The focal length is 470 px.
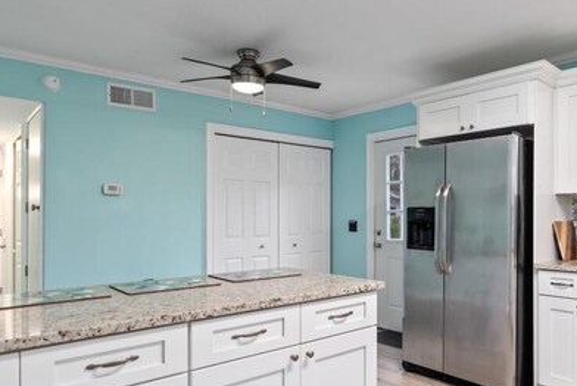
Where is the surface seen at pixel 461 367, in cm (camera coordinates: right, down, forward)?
(122, 123, 312)

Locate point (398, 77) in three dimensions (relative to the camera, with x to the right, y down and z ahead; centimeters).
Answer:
(95, -98, 397)

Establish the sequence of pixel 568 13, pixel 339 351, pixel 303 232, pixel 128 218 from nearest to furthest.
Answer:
pixel 339 351 → pixel 568 13 → pixel 128 218 → pixel 303 232

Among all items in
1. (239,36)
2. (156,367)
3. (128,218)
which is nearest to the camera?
(156,367)

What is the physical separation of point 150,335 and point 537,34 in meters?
2.91

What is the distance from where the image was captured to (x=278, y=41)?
3.26m

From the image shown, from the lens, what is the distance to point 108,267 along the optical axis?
3898 mm

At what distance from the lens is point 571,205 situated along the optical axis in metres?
3.27

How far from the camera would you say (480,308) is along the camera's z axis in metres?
3.02

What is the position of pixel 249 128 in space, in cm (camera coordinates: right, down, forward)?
(-37, -62, 473)

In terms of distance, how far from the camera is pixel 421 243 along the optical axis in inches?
136

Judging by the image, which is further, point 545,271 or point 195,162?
point 195,162

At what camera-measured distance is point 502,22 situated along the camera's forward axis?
2798 millimetres

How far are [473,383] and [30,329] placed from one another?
9.16ft

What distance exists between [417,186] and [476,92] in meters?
0.80

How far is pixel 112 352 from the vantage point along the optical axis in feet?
4.89

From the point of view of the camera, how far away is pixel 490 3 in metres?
2.56

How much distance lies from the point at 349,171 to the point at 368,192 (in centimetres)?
39

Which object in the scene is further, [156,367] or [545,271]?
[545,271]

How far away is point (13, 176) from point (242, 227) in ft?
10.3

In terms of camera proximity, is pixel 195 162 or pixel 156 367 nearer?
pixel 156 367

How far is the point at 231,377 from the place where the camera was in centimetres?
172

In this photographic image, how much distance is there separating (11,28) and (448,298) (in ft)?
11.0
